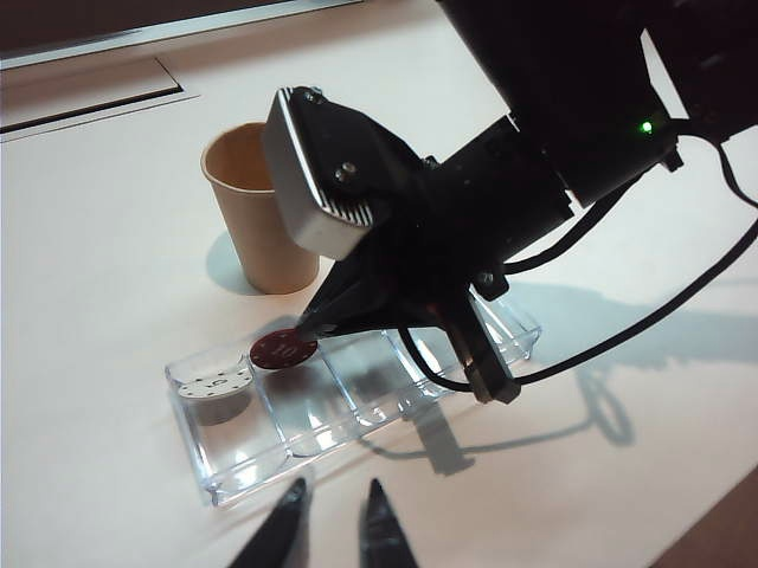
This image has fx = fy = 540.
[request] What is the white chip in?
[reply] The white chip is in a clear plastic tray.
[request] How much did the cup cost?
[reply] I can't tell the cup's price from the photo.
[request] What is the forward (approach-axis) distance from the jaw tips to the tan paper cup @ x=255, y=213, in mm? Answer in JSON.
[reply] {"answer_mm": 218}
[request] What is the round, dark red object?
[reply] It is a poker chip.
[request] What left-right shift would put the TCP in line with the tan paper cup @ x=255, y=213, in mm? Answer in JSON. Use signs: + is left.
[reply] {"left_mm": 68}
